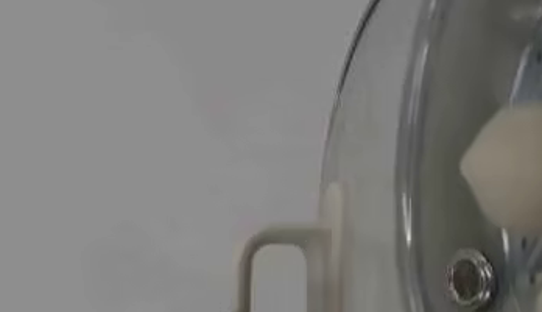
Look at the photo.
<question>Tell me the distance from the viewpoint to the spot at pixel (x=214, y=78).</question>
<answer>22.0 inches</answer>
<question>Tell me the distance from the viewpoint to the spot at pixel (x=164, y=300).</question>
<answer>20.2 inches</answer>
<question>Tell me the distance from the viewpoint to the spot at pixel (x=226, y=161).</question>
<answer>21.5 inches</answer>
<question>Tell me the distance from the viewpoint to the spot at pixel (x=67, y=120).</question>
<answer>21.1 inches</answer>
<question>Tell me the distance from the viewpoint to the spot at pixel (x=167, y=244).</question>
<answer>20.6 inches</answer>
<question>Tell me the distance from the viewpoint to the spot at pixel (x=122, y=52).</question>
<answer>21.7 inches</answer>
